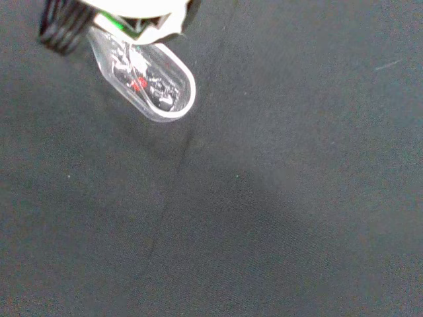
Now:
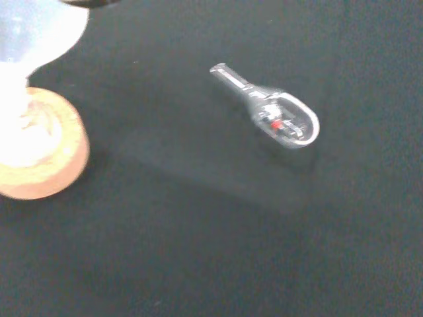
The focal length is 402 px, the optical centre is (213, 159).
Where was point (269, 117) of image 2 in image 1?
[129, 70]
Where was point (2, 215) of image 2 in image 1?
out of view
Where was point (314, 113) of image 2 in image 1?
[197, 74]
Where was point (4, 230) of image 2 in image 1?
out of view
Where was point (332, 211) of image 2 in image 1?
[203, 216]
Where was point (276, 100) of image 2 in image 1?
[142, 47]
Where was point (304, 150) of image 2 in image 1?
[175, 126]
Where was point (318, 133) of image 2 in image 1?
[198, 102]
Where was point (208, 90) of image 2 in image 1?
[34, 16]
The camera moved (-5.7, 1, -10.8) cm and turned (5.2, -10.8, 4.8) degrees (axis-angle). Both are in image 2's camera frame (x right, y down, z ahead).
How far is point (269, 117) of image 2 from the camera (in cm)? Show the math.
Same point in image 1: (129, 70)
Lens distortion: small
Without the rotation = (129, 70) rotated by (-5.2, 10.8, -4.8) degrees = (201, 113)
Disparity in x = 201 − 269 = -68 px
Pixels from centre = 201 − 213 = -12 px
Depth = (focal length × move right − pixels from centre × move ahead) ÷ disparity = (402 × (-5.7) − (-12) × (-10.8)) ÷ (-68) = (-2291.4 − 129.6) ÷ (-68) = -2421 ÷ (-68) = 35.6 cm
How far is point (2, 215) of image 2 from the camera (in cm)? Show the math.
Same point in image 1: out of view, so can't triangulate
Depth ≈ 29.5 cm
